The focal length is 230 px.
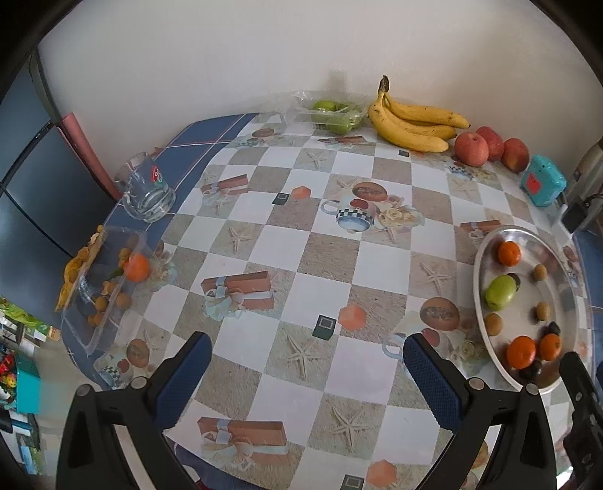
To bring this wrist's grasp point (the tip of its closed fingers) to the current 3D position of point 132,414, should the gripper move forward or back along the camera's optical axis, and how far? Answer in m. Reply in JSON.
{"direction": "back", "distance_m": 0.084}

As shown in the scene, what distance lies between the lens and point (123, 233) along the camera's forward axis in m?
0.270

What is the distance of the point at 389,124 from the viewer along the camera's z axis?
0.360 metres

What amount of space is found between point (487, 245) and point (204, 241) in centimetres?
39.2

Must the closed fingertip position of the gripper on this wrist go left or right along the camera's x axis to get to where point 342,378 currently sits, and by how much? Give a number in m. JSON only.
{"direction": "right", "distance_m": 0.038}

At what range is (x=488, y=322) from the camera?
0.198 m

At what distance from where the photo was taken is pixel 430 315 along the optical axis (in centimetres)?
23.0

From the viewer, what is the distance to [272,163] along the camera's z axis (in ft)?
1.253

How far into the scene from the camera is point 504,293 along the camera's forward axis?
0.634 feet

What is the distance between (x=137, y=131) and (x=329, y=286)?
977mm

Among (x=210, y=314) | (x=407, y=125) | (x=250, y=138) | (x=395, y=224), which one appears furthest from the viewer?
(x=250, y=138)

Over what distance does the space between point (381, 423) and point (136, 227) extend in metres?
0.504

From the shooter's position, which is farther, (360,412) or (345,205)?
(345,205)

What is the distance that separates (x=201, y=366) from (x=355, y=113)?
1.493 ft

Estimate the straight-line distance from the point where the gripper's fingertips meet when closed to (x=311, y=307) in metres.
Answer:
0.123

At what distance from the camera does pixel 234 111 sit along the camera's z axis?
21.20 inches

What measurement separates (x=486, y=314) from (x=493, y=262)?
7.9 cm

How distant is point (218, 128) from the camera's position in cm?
51.2

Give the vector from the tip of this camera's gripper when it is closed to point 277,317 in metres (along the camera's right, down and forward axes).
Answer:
(-0.031, 0.023, 0.121)

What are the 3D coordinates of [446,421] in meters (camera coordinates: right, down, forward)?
(0.052, 0.057, 0.059)

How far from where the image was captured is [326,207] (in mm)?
321

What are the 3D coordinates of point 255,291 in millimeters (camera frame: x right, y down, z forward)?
(-60, 31, 270)

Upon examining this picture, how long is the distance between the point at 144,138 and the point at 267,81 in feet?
1.962

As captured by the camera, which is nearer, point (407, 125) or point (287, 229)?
point (287, 229)

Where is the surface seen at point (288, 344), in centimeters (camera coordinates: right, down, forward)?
(-1.8, 8.4, 23.6)

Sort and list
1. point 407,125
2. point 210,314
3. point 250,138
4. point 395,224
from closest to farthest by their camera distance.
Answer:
point 210,314, point 395,224, point 407,125, point 250,138
